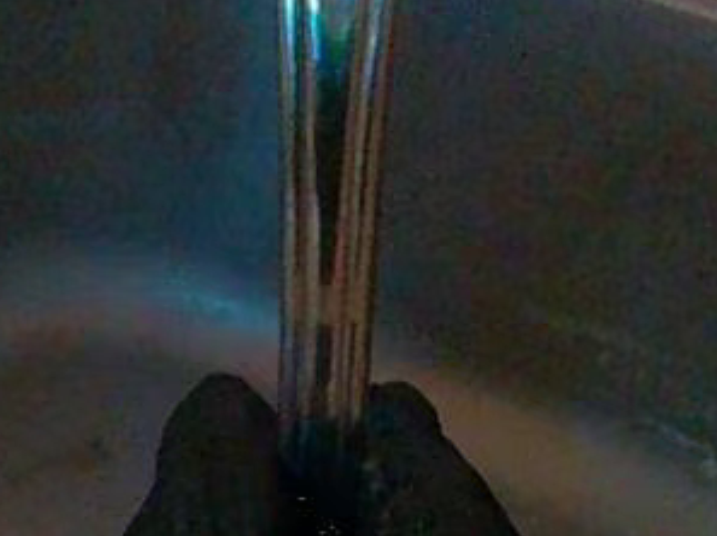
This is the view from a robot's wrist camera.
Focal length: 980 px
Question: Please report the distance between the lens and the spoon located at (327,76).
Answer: Somewhere near 8.2 cm.

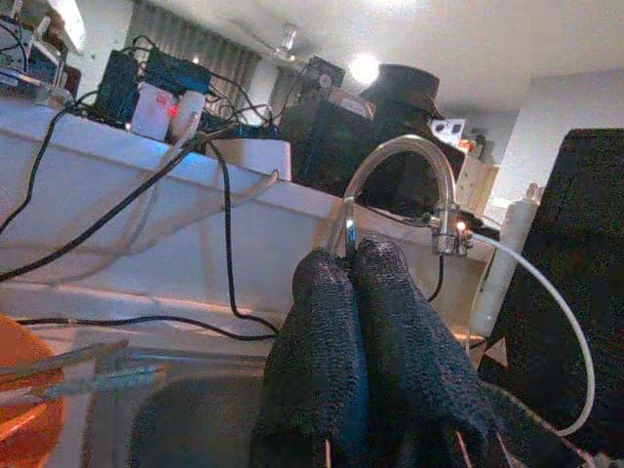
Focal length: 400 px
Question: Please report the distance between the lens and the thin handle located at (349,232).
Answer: Somewhere near 10.8 cm.

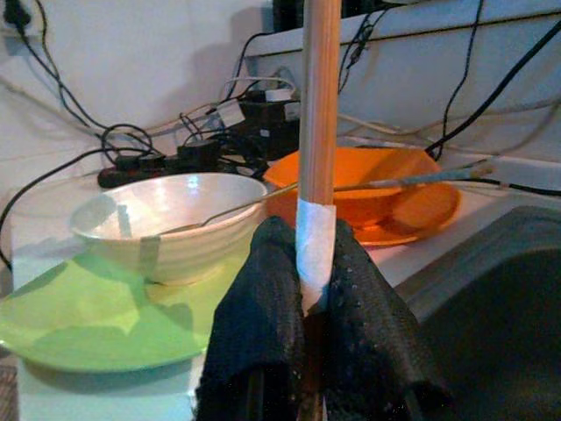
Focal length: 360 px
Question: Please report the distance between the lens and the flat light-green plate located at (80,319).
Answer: Somewhere near 24.5 cm.

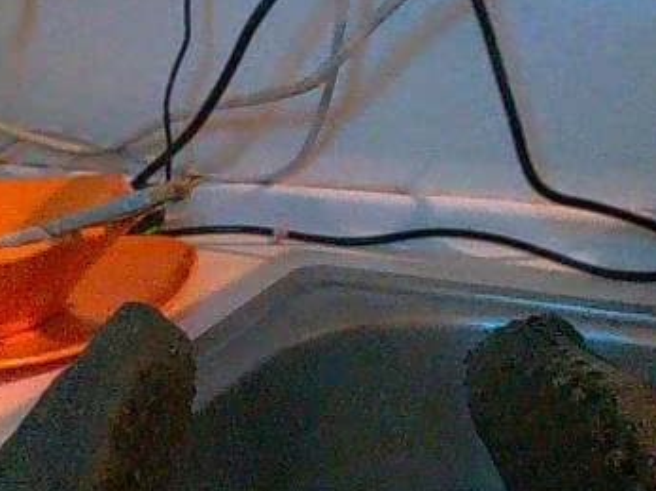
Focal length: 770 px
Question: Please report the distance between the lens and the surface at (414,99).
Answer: Somewhere near 46.3 cm.

